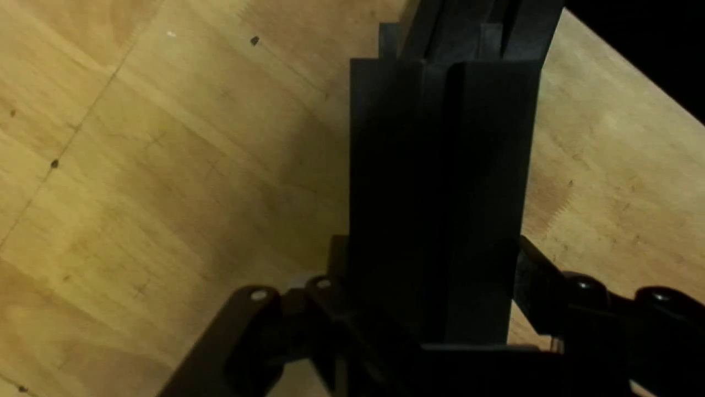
**Pixel (9, 359) vs pixel (223, 359), which is nearer the lens?**
pixel (223, 359)

**How far are pixel (9, 359) and pixel (332, 28) from each other (inches)? A rough figure will do. Leave out the unit.**
13

**Pixel (666, 272) — depth (inches)? A rough figure will do. Leave out the unit.**
12

**Pixel (332, 28) closer than 5 in to the lens?**
no

**Distance of pixel (243, 73) from the lens (inches)? A rough figure will do. Leave out the unit.**
11

**How far does pixel (325, 84) lie from the point of view of this shot (inches)? A rough figure will do. Leave out the unit.**
11

**Could you tell me how far apart pixel (325, 84) and pixel (77, 347) really are (inches)? A rough figure will do. Leave out the unit.**
10

